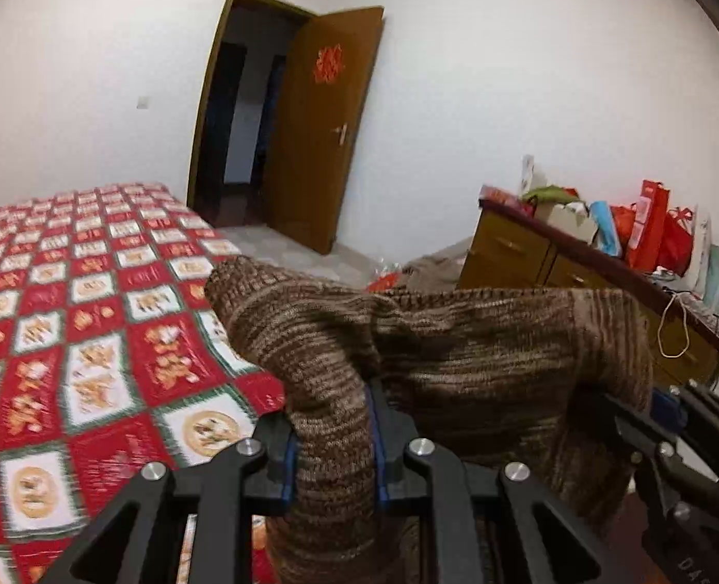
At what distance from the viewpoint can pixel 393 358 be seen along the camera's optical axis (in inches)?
4.12

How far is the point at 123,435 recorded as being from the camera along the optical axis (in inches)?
8.16

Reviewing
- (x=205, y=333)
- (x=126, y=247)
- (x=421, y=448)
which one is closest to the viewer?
(x=421, y=448)

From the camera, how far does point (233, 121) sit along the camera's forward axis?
3410mm

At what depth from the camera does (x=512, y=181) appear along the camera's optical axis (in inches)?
55.75

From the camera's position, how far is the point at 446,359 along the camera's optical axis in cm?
10.5

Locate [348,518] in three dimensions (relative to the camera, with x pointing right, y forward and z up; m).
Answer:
(-0.002, 0.067, -0.059)

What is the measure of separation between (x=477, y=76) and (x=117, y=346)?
6.372ft

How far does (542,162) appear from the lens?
50.09 inches

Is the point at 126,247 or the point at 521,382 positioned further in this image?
the point at 126,247

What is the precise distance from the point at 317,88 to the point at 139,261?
2209 millimetres

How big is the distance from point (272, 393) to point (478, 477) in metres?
0.295

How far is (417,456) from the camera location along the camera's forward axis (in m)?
0.066

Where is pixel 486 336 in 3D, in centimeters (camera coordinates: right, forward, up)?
(4.5, 10.4, -1.5)

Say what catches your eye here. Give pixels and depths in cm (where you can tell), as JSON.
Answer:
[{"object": "wooden cabinet", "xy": [524, 255], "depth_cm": 97.9}, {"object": "bed", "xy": [60, 343]}, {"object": "open wooden door", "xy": [329, 126], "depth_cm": 211.5}, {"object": "brown knitted garment", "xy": [474, 368], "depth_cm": 10.2}]

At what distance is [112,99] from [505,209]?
2.312m

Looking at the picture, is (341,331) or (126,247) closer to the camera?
(341,331)

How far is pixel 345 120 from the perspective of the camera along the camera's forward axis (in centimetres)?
201.9
